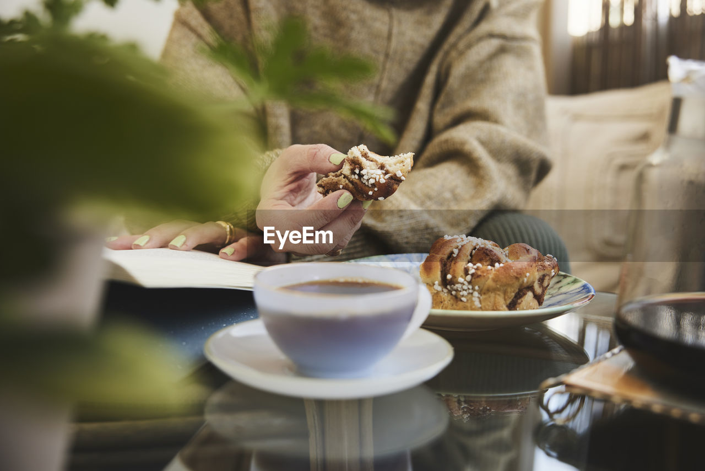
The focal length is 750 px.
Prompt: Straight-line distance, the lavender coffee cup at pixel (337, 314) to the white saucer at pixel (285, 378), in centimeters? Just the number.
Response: 5.2

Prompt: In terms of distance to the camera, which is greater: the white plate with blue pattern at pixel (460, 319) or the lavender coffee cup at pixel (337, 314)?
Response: white plate with blue pattern

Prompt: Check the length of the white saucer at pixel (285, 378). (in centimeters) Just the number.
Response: 15.9

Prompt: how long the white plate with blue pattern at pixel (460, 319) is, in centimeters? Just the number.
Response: 18.5

